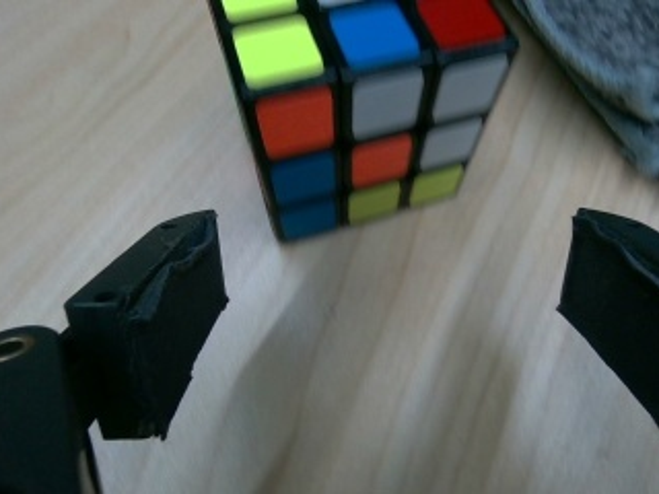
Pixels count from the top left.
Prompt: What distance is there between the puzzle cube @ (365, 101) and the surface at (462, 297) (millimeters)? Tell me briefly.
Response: Around 63 mm.

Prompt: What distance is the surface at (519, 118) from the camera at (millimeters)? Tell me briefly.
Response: Roughly 151 mm.

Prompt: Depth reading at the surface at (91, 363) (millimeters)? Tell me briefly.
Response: 70 mm.

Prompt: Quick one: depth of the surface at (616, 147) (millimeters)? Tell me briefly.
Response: 145 mm.

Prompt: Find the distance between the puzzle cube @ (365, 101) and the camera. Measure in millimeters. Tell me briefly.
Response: 90 mm, roughly.

